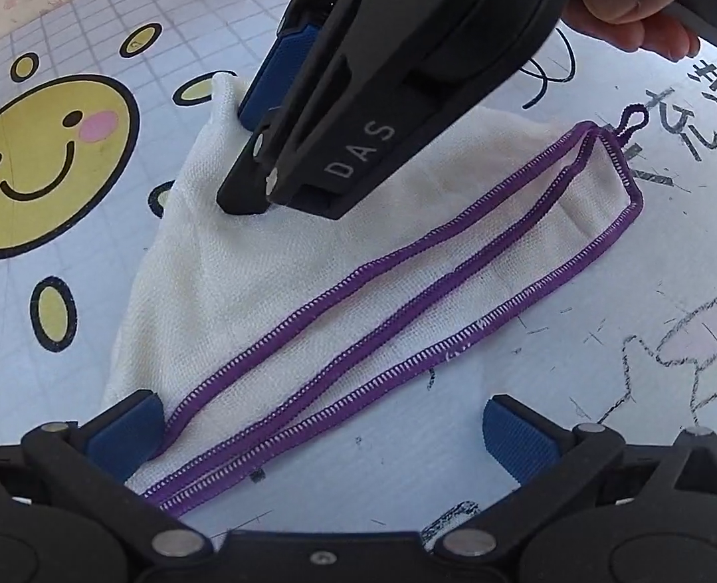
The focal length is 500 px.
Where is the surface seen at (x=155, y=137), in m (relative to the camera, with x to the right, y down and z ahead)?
(-0.091, -0.069, 0.202)

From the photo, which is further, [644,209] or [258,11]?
[258,11]

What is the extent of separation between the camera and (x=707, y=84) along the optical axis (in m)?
0.238

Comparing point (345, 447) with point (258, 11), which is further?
point (258, 11)

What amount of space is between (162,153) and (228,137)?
37mm

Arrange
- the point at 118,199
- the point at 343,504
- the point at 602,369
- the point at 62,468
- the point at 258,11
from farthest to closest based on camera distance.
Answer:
the point at 258,11 > the point at 118,199 > the point at 602,369 > the point at 343,504 > the point at 62,468

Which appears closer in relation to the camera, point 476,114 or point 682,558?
point 682,558

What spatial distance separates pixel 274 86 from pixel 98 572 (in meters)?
0.163

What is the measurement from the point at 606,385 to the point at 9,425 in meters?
0.217

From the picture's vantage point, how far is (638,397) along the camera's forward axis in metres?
0.157

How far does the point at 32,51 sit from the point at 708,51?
1.504 feet

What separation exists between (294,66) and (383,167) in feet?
0.275

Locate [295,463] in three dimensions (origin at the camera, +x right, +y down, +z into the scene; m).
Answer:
(-0.019, 0.053, 0.146)

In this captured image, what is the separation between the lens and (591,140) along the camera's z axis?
0.199 m

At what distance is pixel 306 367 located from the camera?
0.514ft

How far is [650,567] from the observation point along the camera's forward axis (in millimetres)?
49

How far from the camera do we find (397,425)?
153mm

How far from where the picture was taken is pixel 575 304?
172 mm

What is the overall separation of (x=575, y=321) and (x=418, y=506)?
8.6 centimetres

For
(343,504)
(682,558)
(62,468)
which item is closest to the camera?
(682,558)

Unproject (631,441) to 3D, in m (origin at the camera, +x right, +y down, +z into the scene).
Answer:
(0.098, 0.053, 0.151)

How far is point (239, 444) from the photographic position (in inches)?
5.64

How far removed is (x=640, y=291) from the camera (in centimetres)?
17.5
